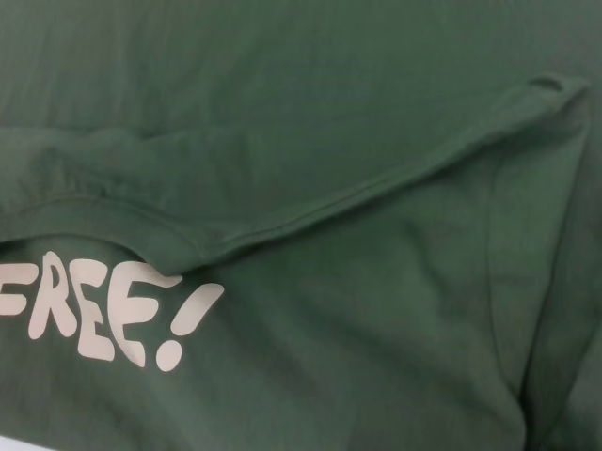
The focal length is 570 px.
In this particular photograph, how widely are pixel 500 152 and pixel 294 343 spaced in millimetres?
122

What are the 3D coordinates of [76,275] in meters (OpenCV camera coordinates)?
(-0.125, 0.027, 0.311)

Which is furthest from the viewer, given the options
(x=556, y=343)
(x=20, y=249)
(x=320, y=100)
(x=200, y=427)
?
(x=20, y=249)

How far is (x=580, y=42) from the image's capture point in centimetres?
25.5

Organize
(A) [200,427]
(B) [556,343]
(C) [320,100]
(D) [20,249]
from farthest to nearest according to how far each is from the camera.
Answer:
(D) [20,249], (C) [320,100], (A) [200,427], (B) [556,343]

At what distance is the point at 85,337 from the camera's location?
30.2 centimetres

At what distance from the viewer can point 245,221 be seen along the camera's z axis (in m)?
0.283

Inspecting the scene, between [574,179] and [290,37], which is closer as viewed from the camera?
[574,179]

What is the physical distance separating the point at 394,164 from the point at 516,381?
10.5cm

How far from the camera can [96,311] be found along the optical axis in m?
0.301

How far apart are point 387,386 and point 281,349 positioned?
50mm

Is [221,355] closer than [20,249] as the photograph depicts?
Yes

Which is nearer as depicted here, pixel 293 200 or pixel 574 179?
pixel 574 179

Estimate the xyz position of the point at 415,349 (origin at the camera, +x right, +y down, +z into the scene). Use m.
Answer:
(0.044, 0.050, 0.233)

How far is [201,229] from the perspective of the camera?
288 millimetres

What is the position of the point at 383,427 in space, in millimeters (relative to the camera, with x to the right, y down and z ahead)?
(31, 80, 229)

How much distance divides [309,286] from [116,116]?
0.622ft

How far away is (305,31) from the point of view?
1.062 ft

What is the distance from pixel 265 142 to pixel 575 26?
155 millimetres

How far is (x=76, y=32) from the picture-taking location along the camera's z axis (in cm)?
41.4

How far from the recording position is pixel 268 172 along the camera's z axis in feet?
0.956

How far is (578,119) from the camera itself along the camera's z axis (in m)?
0.238

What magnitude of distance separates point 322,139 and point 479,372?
133mm
